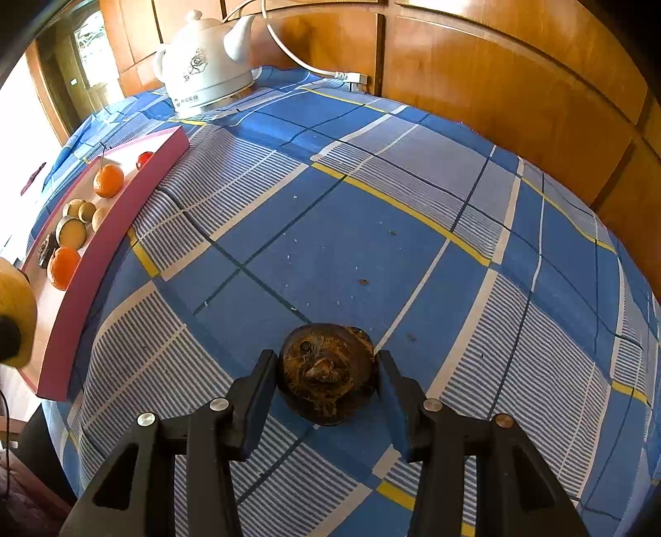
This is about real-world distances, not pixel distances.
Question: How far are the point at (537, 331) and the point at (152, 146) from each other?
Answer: 42.7 cm

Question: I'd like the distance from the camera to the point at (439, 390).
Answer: 11.8 cm

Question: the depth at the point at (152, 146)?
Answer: 22.4 cm

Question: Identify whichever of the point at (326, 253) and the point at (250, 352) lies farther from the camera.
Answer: the point at (326, 253)

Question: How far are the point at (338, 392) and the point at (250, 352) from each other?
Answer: 5.5 cm

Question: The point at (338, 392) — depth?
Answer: 9.9 cm

